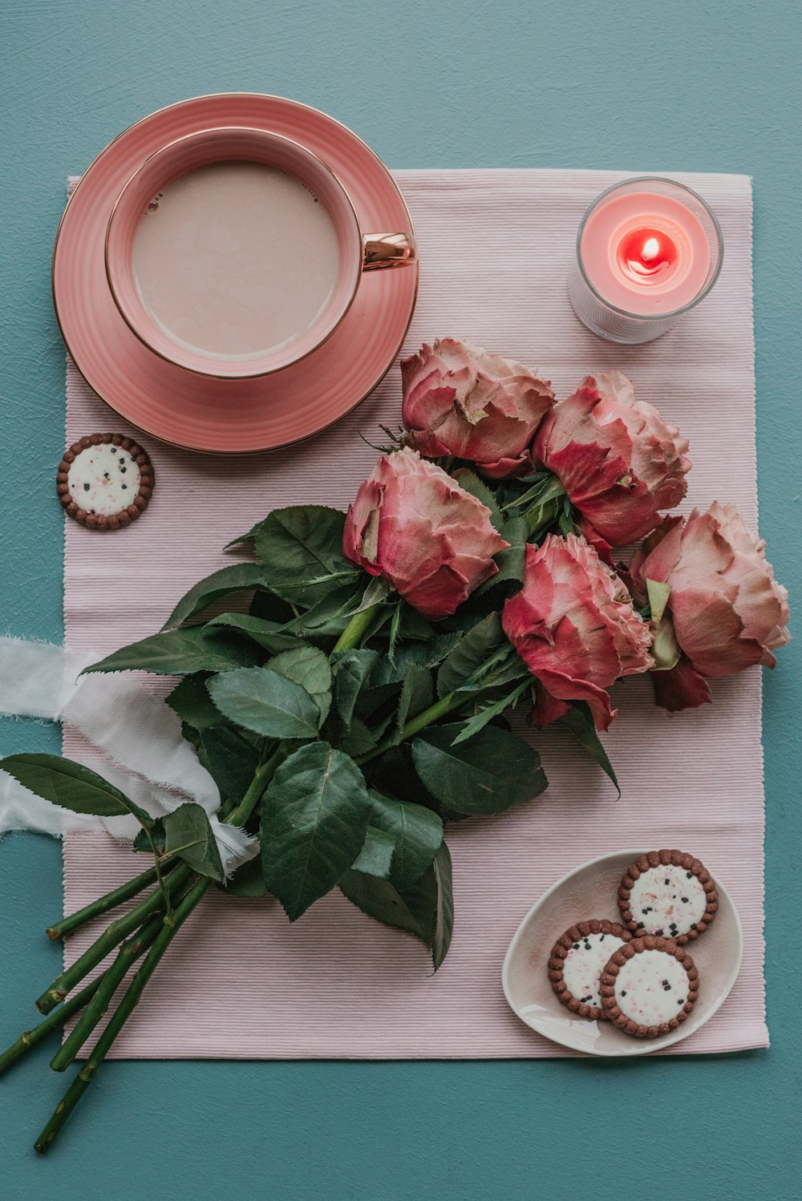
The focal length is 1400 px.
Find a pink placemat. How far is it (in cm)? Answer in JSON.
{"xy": [526, 843], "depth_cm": 65.6}
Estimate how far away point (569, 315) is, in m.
0.660
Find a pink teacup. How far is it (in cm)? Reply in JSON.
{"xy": [238, 252], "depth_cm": 59.3}
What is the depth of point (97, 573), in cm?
65.1
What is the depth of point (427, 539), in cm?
54.8
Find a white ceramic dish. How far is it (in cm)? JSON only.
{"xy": [603, 903], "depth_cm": 66.0}
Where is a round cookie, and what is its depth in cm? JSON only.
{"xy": [649, 986], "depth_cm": 64.5}
